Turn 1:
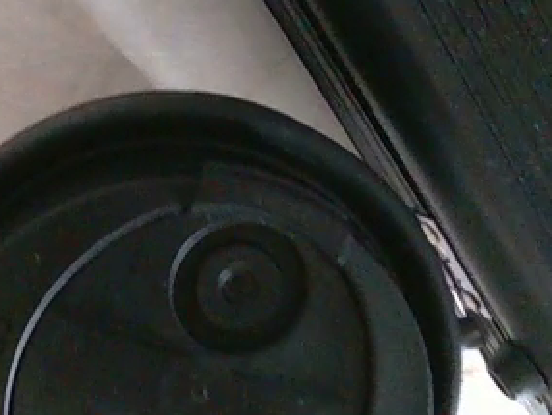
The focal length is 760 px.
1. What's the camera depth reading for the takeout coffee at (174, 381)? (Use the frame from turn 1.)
~4.2 in
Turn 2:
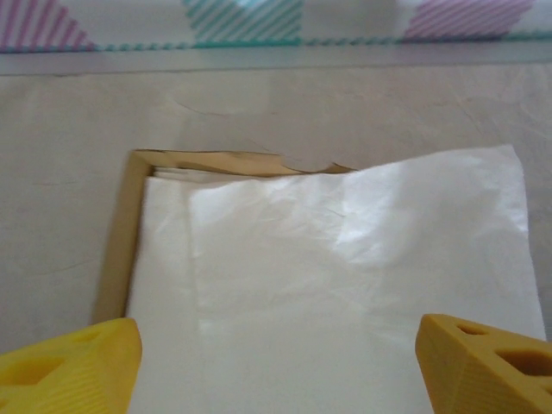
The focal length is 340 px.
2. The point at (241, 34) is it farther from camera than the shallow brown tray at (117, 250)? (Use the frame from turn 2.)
yes
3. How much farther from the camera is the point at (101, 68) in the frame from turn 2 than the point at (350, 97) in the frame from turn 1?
4.1 in
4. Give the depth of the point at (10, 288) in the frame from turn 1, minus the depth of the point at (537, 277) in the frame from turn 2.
-5.5 in
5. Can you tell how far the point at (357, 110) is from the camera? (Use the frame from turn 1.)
~7.2 in
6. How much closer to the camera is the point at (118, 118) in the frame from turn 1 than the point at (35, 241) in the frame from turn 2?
5.6 in
